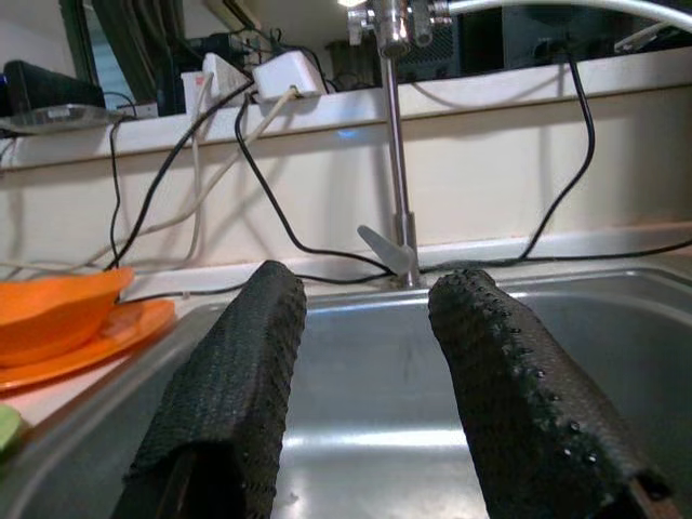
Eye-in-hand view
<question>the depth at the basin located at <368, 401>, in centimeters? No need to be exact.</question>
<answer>about 51 cm</answer>
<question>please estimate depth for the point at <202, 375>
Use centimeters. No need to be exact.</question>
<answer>about 6 cm</answer>
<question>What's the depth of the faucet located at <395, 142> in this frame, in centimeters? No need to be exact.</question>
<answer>about 49 cm</answer>
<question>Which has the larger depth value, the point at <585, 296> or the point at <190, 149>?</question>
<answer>the point at <190, 149></answer>
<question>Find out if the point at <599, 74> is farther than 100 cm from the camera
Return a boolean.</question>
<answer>false</answer>
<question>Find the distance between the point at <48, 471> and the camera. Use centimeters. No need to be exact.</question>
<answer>about 26 cm</answer>
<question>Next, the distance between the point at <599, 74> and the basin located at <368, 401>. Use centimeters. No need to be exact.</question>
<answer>about 46 cm</answer>
